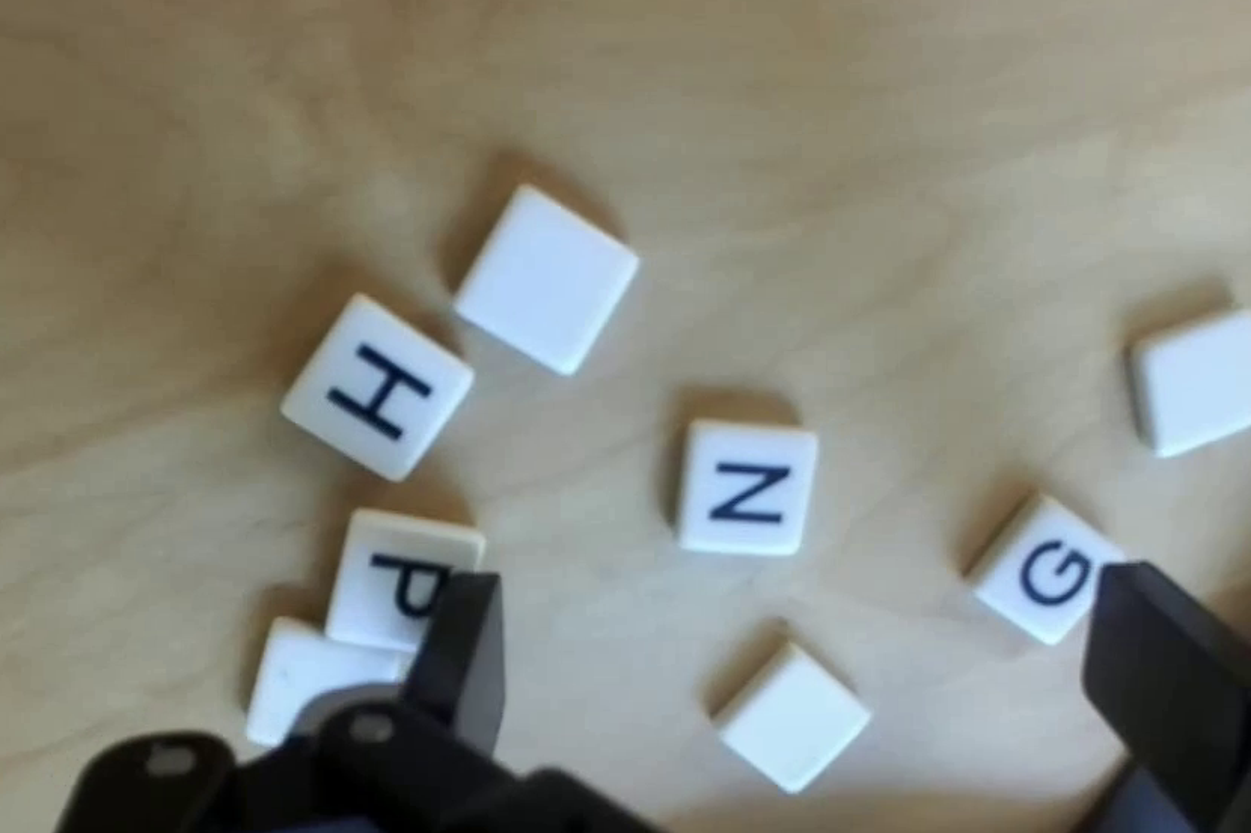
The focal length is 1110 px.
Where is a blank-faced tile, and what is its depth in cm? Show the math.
Location: (795, 719)
Opposite edges: (748, 763), (832, 675)
Size in the image = √((832 − 748)² + (763 − 675)²) = 122 px
Actual size ≈ 1.9 cm
Distance = focal length × actual size ÷ size in the image = 1110 × 1.9 ÷ 122 = 17.3 cm
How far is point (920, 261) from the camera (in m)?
0.156
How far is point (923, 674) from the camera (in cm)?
17.8
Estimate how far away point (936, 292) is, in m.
0.158
